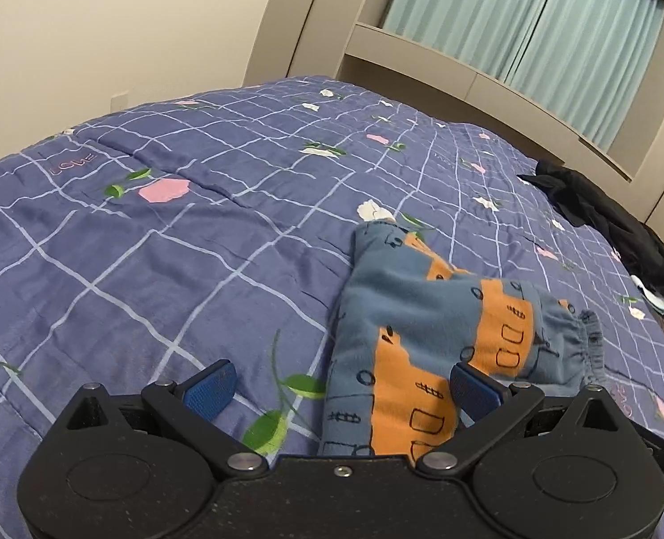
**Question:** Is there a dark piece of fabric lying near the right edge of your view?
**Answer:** Yes, a black piece of fabric is lying there.

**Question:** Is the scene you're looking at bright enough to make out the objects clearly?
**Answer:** Yes, the indoor lighting is bright enough to see the objects clearly.

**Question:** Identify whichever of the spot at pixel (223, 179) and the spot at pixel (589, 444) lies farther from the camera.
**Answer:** The spot at pixel (223, 179)

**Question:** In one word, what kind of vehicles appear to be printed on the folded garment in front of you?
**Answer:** Cars

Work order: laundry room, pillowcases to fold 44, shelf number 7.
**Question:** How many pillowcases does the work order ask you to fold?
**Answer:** The work order asks for 44 pillowcases to be folded.

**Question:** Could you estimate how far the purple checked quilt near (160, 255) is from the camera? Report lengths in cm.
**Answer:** About 18.7 cm

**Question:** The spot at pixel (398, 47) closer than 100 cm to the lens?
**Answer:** No

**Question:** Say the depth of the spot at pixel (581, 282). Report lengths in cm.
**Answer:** About 37.4 cm

